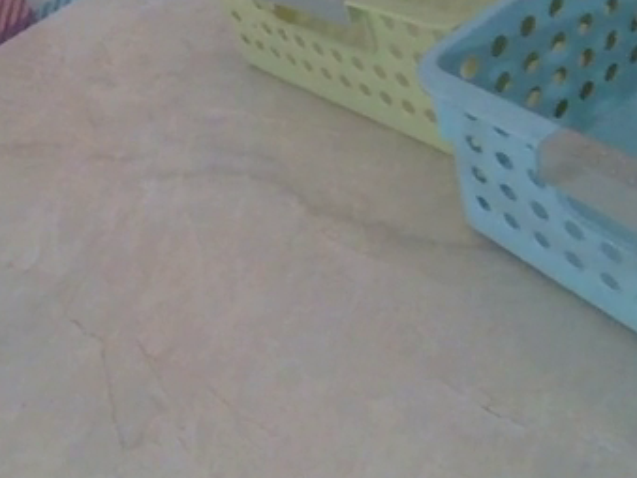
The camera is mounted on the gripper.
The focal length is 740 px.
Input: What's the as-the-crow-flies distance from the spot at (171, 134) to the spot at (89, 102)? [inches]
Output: 3.6 in
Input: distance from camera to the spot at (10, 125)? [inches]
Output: 19.4 in
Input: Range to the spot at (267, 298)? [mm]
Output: 323 mm
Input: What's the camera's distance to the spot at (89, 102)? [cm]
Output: 48.6 cm
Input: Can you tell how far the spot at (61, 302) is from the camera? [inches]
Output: 13.9 in
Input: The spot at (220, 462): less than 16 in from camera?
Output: yes
